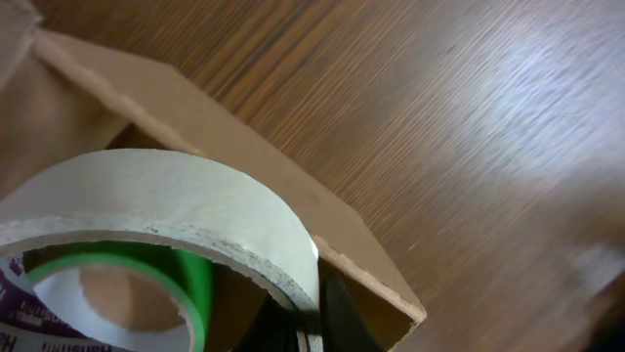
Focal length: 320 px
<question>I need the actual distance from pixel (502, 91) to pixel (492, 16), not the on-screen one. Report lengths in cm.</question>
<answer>4.3 centimetres</answer>
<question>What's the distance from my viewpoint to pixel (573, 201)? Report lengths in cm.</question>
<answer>21.6 centimetres</answer>
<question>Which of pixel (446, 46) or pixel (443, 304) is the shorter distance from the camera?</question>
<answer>pixel (446, 46)</answer>
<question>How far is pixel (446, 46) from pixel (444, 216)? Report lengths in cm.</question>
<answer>10.5 centimetres</answer>
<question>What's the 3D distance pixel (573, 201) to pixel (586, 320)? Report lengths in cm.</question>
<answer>10.4 centimetres</answer>
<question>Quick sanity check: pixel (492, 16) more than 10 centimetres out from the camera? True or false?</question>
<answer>true</answer>
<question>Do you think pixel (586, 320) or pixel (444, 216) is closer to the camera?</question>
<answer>pixel (444, 216)</answer>
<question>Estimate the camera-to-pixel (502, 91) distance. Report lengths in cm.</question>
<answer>19.1 centimetres</answer>
